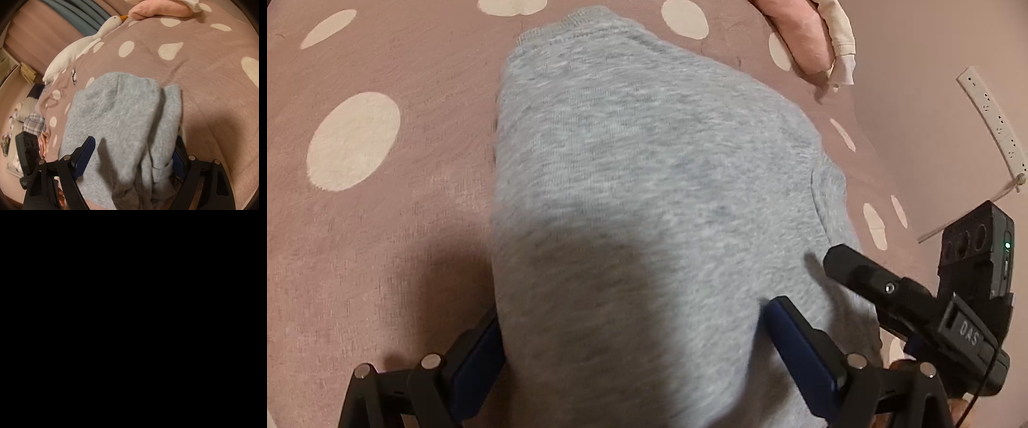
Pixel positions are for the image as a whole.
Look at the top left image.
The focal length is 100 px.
The white plush goose at pixel (84, 43) sits 21.2 in from the camera.
Measured point to point, the white plush goose at pixel (84, 43) and the surface at (98, 62) are 15.4 in apart.
The camera sees the surface at (98, 62) at a depth of 14.1 in.
The surface at (205, 98) and the surface at (149, 187) sit about 4.6 in from each other.
Of the two, the surface at (135, 26) and the surface at (54, 107), the farther is the surface at (54, 107).
For the surface at (149, 187) versus the surface at (201, 98), closer to the camera is the surface at (149, 187).
When the surface at (84, 84) and the surface at (205, 98) are compared by distance to the camera, the closer is the surface at (205, 98).
